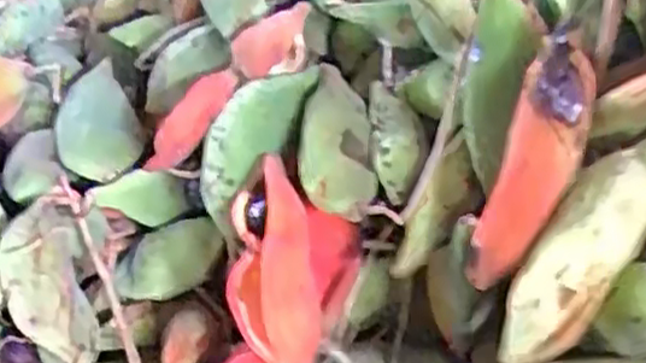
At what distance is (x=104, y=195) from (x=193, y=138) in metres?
0.063

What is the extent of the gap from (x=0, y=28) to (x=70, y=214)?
19.8cm

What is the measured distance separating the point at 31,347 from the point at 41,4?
286 millimetres

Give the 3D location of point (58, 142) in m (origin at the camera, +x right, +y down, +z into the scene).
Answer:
(-0.156, -0.023, 0.497)

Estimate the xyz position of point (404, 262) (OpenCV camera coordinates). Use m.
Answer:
(0.036, 0.036, 0.381)

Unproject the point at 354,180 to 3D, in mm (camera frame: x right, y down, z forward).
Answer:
(15, -1, 399)

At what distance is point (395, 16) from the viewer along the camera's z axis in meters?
0.449

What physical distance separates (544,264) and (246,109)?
0.575ft

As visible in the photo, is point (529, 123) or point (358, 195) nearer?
point (529, 123)

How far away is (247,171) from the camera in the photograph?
1.407 feet

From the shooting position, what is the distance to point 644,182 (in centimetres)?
32.8

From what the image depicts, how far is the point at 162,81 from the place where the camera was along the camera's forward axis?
508 mm

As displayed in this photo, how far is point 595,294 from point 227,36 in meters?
0.255

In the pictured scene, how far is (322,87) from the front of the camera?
1.446ft

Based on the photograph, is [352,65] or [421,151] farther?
[352,65]

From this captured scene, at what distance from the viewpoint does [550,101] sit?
33.9 cm

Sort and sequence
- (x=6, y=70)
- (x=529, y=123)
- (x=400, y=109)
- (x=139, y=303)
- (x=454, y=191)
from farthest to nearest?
(x=6, y=70) > (x=139, y=303) > (x=400, y=109) > (x=454, y=191) > (x=529, y=123)

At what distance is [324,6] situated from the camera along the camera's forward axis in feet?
1.622

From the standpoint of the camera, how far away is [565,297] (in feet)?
1.090

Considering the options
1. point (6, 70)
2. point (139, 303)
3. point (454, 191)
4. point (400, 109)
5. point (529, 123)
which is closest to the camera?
point (529, 123)

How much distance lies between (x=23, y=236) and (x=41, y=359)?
0.209ft

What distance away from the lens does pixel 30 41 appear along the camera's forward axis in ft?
1.886

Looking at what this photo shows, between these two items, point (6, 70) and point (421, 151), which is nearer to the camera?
point (421, 151)
